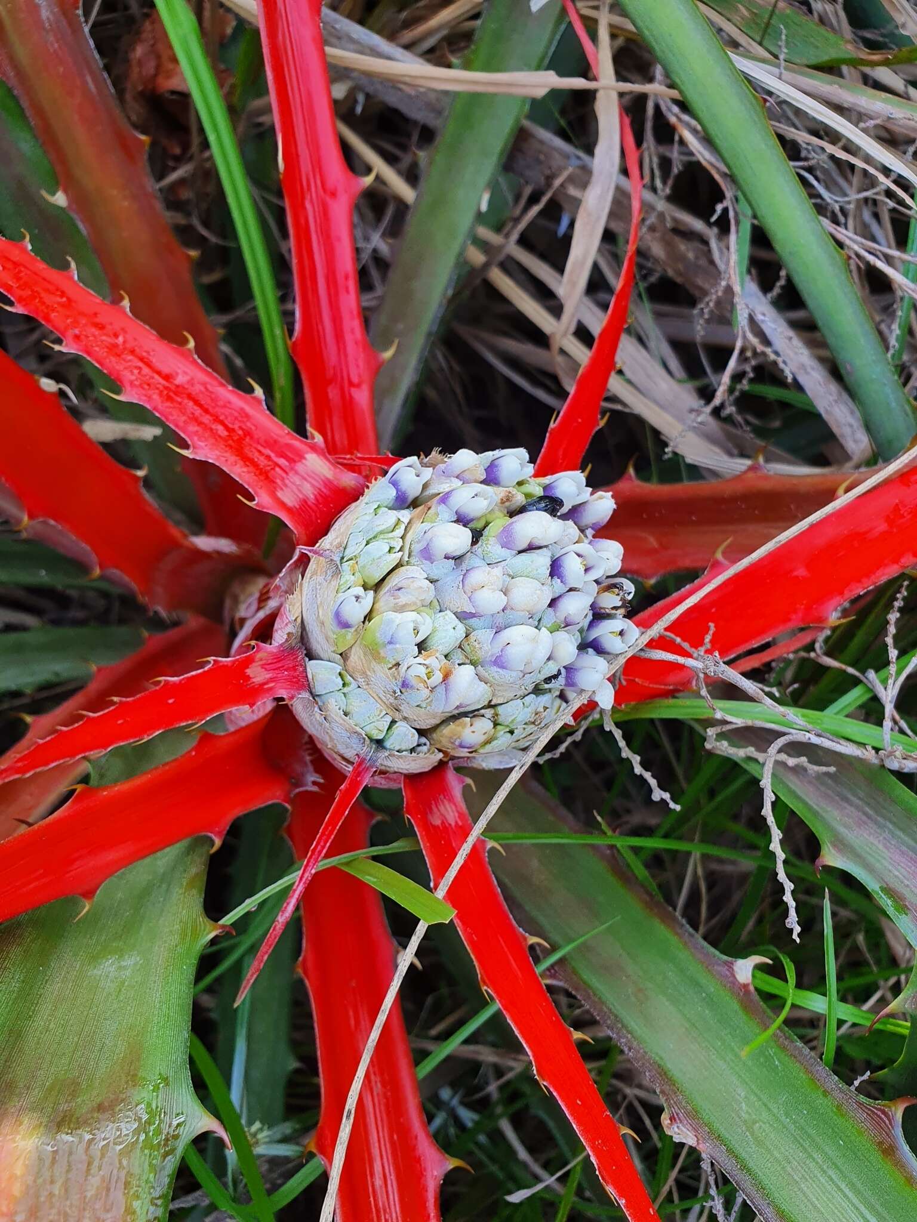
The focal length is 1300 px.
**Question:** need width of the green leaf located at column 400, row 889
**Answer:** 0.6 cm

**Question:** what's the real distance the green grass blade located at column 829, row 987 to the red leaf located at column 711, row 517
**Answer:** 13.0 cm

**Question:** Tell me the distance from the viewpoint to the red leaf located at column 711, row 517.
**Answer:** 36.7 cm

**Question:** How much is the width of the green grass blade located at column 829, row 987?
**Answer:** 0.3 cm

